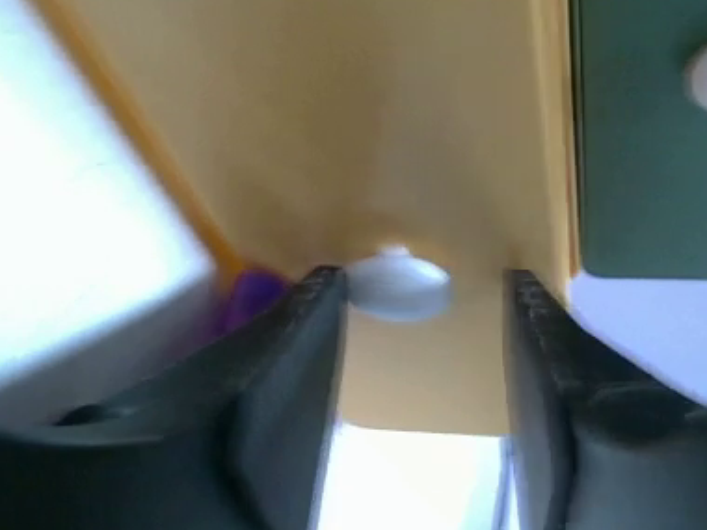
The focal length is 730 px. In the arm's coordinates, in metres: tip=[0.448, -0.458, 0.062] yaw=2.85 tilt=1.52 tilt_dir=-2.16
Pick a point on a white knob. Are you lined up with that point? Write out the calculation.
White knob: pixel (397, 287)
Where the gripper would land if lowered vertically: (421, 284)
Offset right in the image ~ -0.007 m
Offset up in the image ~ -0.002 m
Image right, in the arm's axes = (cos(yaw), sin(yaw)) = (cos(2.85), sin(2.85)) = (-0.958, 0.287)
Image up, in the arm's axes = (-sin(yaw), cos(yaw)) = (-0.287, -0.958)
Move = offset right * image right + offset up * image up = -0.007 * (-0.958, 0.287) + (-0.002) * (-0.287, -0.958) = (0.007, 0.000) m
Goal = tip + move = (0.448, -0.458) + (0.007, 0.000) = (0.455, -0.458) m
Length of the move = sqrt(0.007**2 + 0.000**2) = 0.007 m
Lined up (within 0.02 m)? 0.007 < 0.02, so yes
